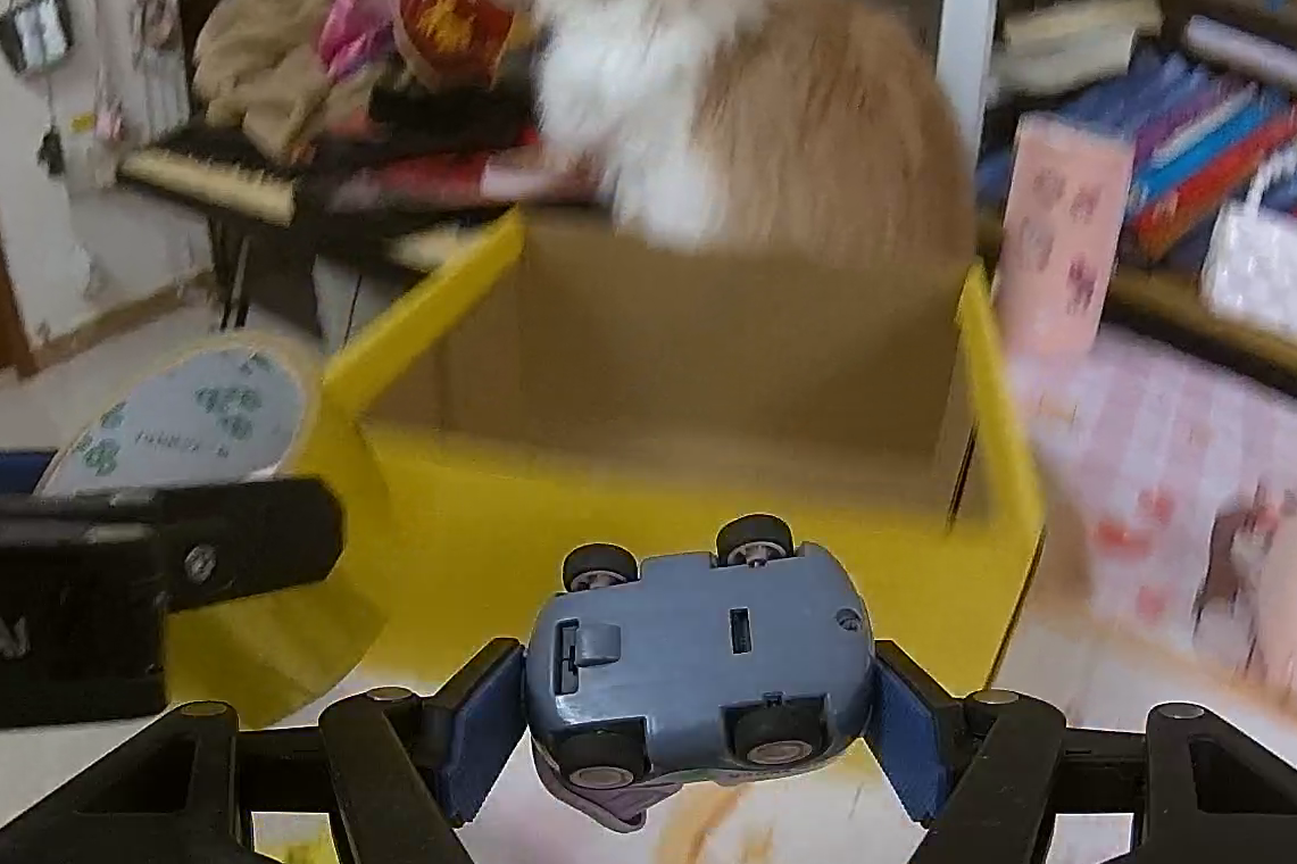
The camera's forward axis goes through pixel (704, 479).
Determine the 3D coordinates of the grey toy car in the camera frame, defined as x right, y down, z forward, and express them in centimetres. (0.6, 3.0, 12.0)
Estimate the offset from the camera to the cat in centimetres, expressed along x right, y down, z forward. (3.4, -22.2, 50.5)
